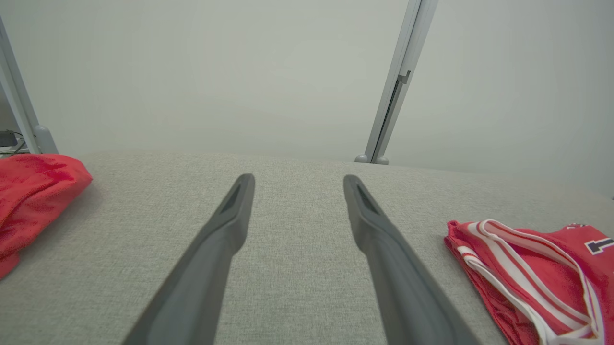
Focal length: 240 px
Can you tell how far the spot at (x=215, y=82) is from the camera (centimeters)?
The depth is 62 cm.
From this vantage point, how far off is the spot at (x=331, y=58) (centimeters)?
It's 60 cm away.
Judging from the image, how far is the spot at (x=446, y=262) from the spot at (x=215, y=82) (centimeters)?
Around 63 cm, point to point.
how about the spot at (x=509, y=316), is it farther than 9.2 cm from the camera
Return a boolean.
true
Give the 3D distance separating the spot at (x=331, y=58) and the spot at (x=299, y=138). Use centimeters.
24 cm
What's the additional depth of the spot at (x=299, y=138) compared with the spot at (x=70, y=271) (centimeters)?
The spot at (x=299, y=138) is 52 cm farther back.
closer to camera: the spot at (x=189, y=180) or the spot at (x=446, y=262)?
The spot at (x=446, y=262) is closer.
